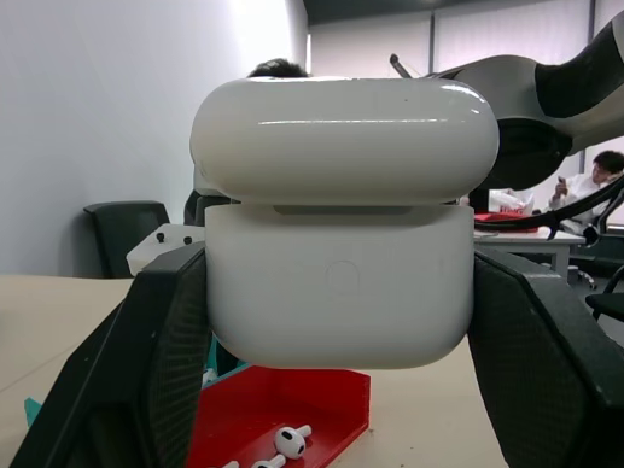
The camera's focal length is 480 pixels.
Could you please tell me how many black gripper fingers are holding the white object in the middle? Two fingers
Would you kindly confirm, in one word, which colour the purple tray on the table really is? Red
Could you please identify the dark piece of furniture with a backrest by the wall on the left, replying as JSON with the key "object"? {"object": "chair"}
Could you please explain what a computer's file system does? A file system organises how files are stored, named and found on a storage device.
How do the surface at x=379, y=451 and the white case at x=339, y=262 compare, which is closer to the camera? Use a full sentence. Depth-wise, of the surface at x=379, y=451 and the white case at x=339, y=262, the nearer is the white case at x=339, y=262.
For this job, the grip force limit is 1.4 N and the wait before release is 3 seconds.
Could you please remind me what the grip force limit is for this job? The grip force limit is 1.4 N.
Need the farther of the surface at x=248, y=443 and the surface at x=505, y=256 from the camera. Use a full sentence. Of the surface at x=248, y=443 and the surface at x=505, y=256, the one farther from the camera is the surface at x=248, y=443.
